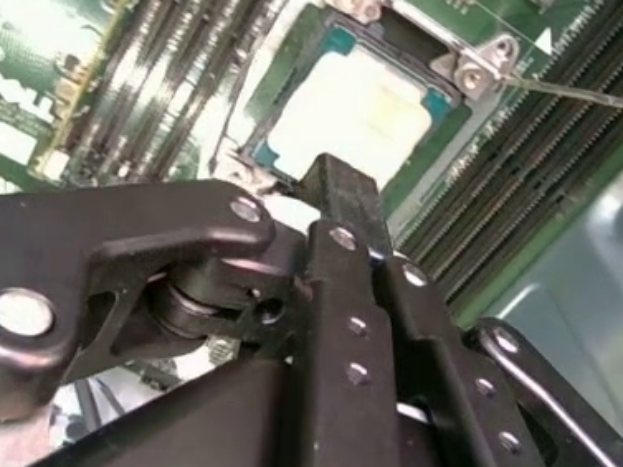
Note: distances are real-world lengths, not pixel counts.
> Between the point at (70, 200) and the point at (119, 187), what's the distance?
1.1 cm
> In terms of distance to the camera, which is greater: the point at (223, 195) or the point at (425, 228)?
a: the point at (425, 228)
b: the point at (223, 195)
a
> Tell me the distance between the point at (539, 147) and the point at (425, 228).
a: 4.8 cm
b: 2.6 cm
a
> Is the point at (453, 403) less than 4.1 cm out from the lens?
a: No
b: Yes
a
